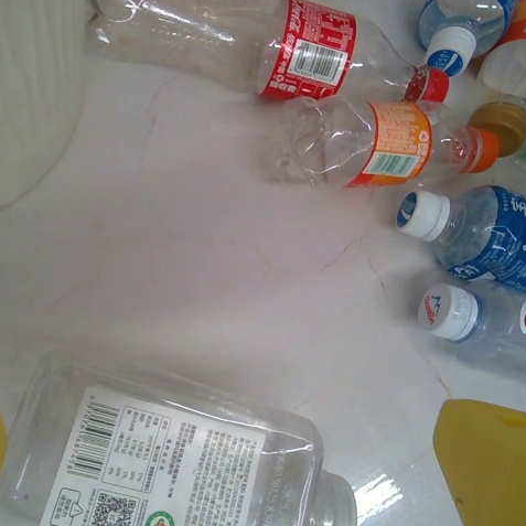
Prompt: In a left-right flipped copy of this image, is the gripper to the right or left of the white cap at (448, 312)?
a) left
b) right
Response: b

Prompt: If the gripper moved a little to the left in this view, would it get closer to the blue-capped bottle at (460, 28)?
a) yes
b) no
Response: b

